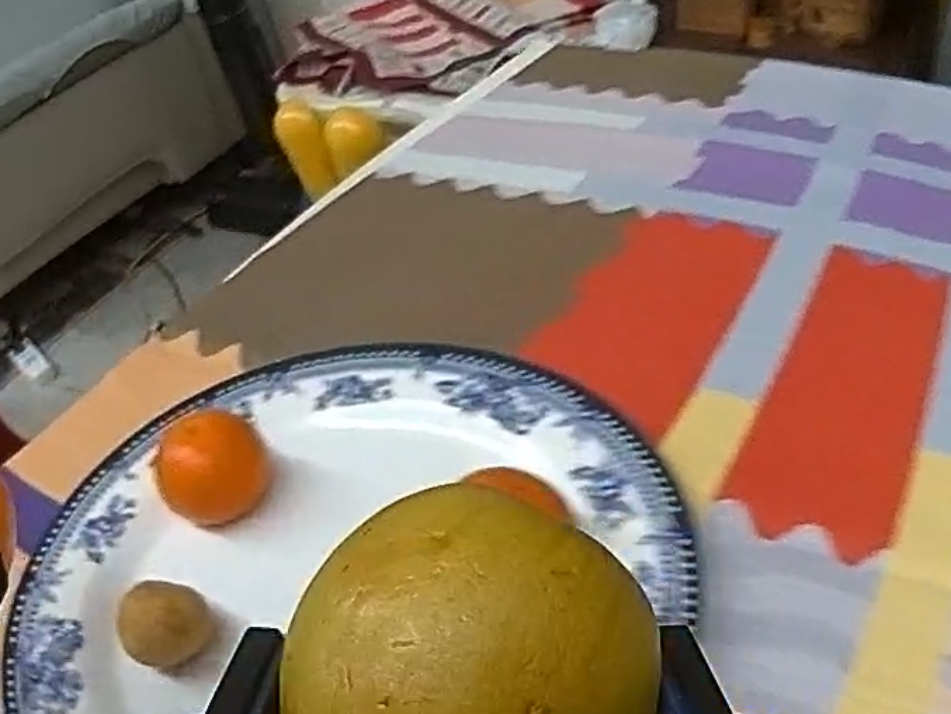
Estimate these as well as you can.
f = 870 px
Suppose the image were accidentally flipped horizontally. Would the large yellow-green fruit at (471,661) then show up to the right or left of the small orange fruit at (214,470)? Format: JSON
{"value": "left"}

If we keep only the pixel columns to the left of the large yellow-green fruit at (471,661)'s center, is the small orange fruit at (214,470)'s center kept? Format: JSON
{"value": "yes"}

